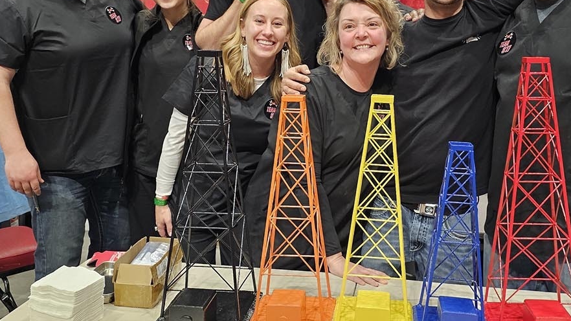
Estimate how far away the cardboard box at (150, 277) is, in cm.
141.9
